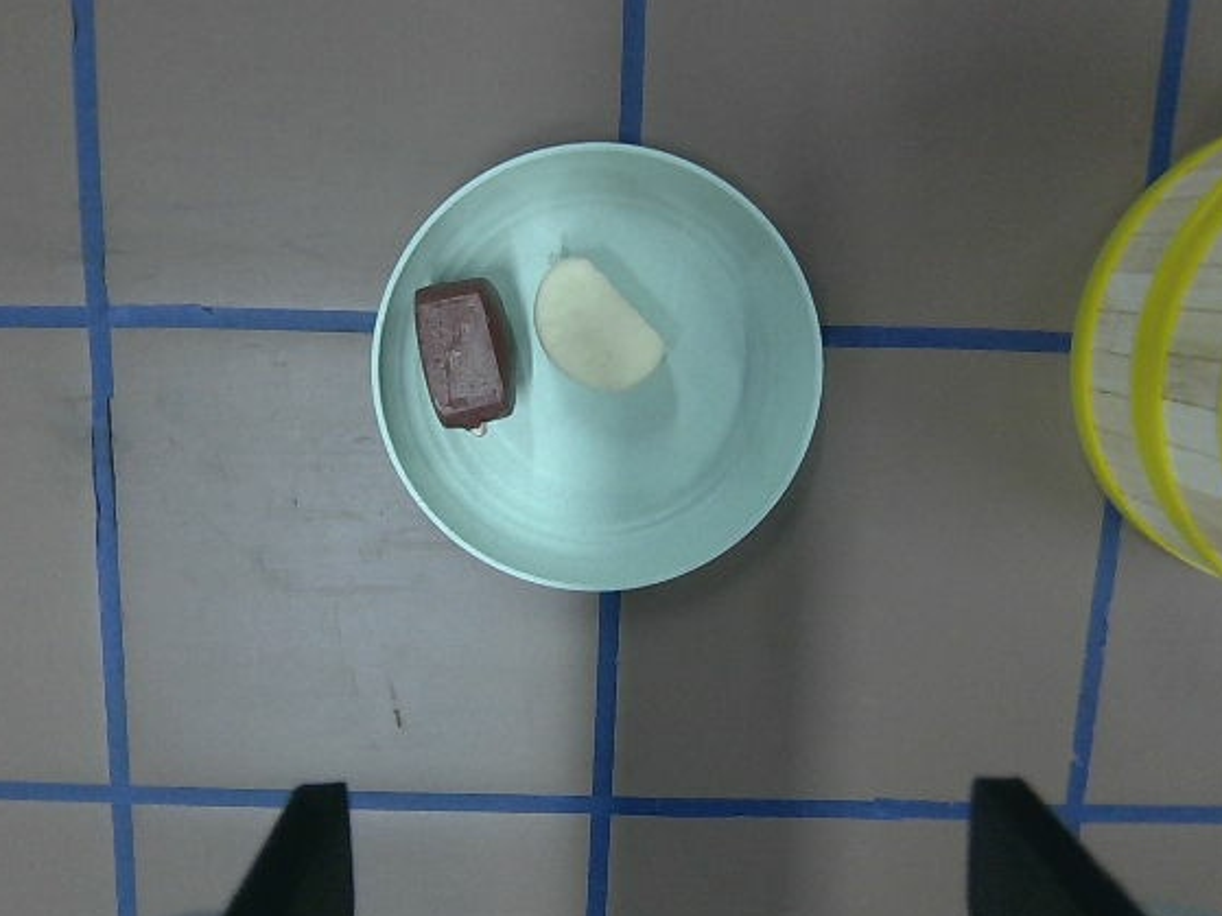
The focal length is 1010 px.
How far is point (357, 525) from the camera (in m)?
0.48
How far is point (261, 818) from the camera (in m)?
0.51
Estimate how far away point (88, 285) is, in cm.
46.4
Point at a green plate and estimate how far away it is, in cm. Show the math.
Location: (595, 490)
Edges: (372, 367), (820, 367)
Size in pixels = 820 - 372 = 448 px
True size ≈ 19.8 cm
Distance = focal length * true size / size in pixels = 1010 * 19.8 / 448 = 44.6 cm
